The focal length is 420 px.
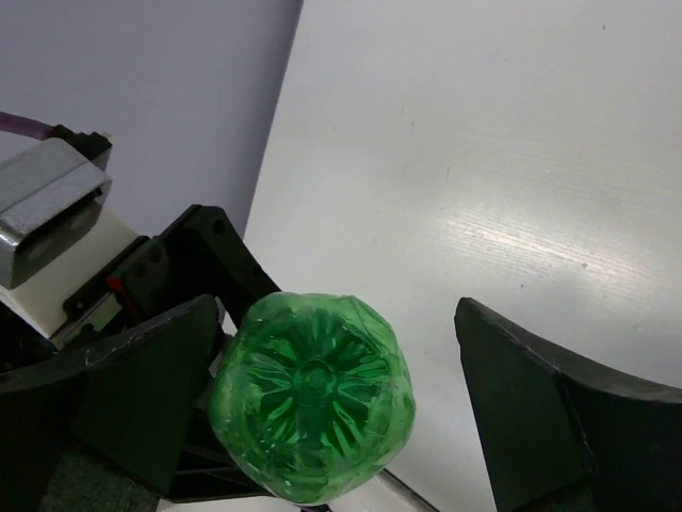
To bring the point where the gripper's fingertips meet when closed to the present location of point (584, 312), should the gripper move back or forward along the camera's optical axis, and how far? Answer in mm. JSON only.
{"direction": "forward", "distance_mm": 248}

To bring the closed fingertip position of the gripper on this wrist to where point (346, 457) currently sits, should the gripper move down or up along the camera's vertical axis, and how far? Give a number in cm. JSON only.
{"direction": "down", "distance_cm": 3.6}

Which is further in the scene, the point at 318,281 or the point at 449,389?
the point at 318,281

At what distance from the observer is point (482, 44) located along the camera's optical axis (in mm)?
487

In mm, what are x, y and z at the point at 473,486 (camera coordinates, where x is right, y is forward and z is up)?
(135, 454, -256)

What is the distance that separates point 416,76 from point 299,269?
1.072 feet

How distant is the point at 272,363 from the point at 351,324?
0.081 feet

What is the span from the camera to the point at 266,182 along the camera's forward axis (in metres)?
0.73

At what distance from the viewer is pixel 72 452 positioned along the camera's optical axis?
0.07 meters

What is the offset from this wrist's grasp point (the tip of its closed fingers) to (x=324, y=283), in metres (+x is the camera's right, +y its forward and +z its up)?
(-0.033, 0.475, -0.026)

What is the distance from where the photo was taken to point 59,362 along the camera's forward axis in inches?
3.46

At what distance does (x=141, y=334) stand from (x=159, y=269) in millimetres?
96

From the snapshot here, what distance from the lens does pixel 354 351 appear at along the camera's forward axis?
0.12 metres

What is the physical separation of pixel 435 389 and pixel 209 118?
0.56 m

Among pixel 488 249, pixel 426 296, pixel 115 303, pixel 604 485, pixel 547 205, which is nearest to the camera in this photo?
pixel 604 485

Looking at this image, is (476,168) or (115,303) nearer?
(115,303)

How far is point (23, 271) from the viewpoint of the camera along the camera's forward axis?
0.14 m

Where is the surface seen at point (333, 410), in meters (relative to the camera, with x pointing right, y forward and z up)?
(-0.005, 0.112, -0.042)

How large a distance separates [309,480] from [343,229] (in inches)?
19.88

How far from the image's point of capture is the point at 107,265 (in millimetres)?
181

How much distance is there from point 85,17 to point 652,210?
70.2 cm

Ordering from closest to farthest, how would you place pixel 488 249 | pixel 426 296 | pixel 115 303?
1. pixel 115 303
2. pixel 488 249
3. pixel 426 296

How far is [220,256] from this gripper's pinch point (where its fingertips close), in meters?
0.08

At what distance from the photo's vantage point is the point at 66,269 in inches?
6.49

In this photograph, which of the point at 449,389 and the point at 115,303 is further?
the point at 449,389

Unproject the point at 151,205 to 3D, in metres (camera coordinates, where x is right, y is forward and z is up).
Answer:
(-0.325, 0.680, 0.078)

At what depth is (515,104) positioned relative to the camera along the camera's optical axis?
0.46 m
